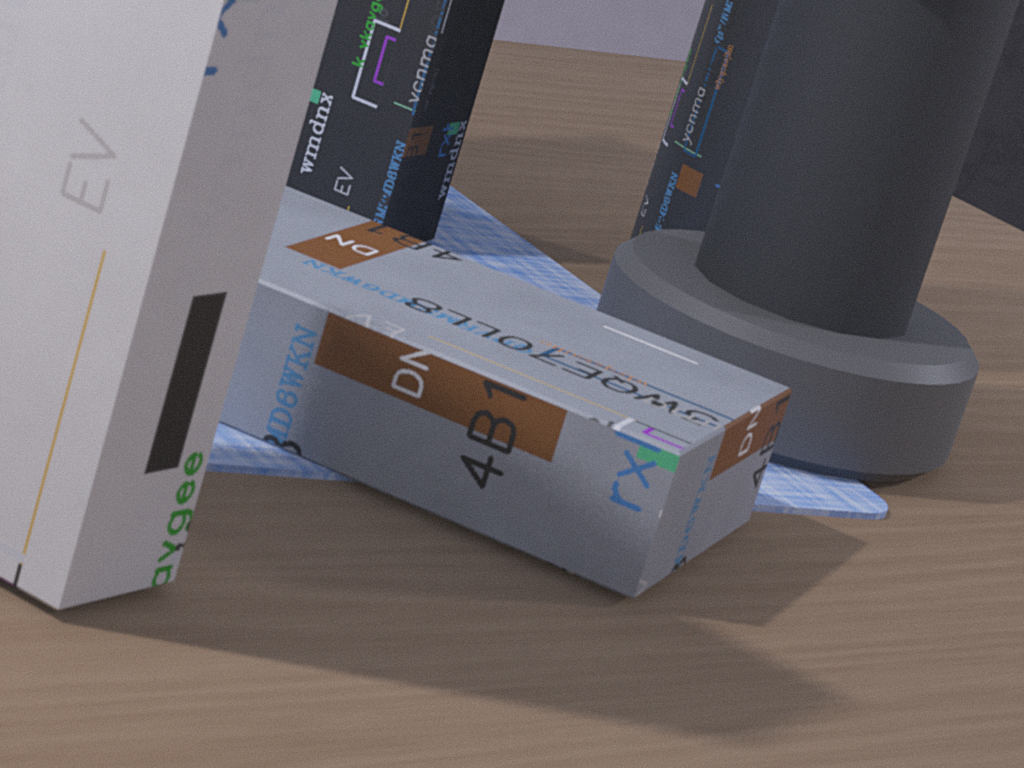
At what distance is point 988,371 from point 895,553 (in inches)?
8.71

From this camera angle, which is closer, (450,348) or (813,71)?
(450,348)

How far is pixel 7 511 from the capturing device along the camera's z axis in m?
0.66

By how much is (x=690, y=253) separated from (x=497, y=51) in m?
0.40

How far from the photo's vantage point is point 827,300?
0.90m

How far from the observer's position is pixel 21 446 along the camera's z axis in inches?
25.72

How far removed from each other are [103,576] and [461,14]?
1.121 ft

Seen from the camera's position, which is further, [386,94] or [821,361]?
[386,94]

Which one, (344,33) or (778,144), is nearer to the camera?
(778,144)

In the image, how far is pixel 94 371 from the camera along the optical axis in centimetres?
64.2

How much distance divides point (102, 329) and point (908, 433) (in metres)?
0.32

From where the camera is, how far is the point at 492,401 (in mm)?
760

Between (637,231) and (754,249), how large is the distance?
0.11m

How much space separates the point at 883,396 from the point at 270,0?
305mm

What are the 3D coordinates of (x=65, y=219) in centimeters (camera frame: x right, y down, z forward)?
(-8.7, -3.2, 64.2)

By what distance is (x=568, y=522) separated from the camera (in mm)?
758

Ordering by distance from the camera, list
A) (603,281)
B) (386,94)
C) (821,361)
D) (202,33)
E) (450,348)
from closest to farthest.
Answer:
(202,33), (450,348), (821,361), (386,94), (603,281)

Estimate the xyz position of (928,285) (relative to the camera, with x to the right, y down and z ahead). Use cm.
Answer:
(14.6, -3.5, 115.3)

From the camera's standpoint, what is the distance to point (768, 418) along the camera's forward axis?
0.81 m

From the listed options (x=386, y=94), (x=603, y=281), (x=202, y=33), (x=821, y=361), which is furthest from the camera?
(x=603, y=281)

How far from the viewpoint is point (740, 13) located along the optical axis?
3.194 ft

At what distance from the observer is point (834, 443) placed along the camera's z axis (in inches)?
34.89

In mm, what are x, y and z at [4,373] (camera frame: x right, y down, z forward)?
(-101, -2, 654)
